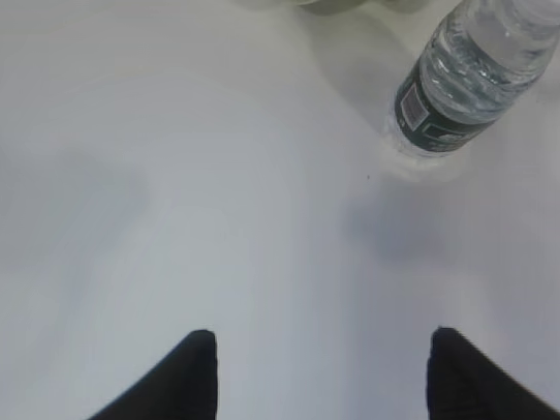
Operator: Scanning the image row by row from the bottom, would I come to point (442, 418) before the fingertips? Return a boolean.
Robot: true
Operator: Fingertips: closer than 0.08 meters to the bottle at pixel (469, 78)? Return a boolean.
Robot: false
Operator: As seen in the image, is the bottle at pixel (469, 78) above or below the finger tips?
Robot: above
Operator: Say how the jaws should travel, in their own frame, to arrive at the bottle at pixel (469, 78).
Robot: right 0.077 meters; up 0.052 meters; forward 0.172 meters
